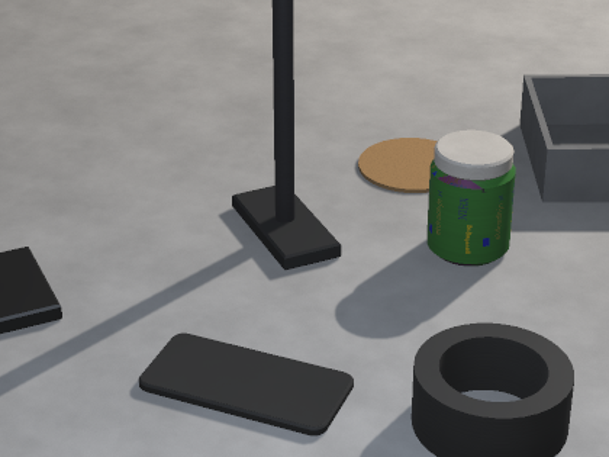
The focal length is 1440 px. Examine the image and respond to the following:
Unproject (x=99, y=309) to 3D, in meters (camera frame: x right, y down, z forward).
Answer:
(-0.166, 0.066, 1.167)

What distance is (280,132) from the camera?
1.210 m

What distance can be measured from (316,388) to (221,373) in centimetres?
7.3

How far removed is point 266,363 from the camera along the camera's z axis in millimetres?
1091

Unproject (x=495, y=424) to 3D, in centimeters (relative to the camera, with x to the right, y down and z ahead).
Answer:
(12.7, 13.1, 97.5)

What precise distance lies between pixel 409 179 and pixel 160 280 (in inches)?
10.76

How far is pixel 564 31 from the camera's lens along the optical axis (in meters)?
1.642

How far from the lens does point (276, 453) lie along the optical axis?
101.5cm

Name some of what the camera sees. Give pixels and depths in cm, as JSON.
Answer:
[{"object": "bin", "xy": [599, 122], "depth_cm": 143.7}, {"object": "coaster", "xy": [399, 164], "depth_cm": 136.6}, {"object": "jar", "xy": [470, 198], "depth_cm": 118.1}]

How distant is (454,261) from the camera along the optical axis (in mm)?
1216

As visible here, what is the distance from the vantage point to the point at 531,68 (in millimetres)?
1557

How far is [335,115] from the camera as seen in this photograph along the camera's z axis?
1.464 m

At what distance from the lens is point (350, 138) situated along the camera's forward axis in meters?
1.421
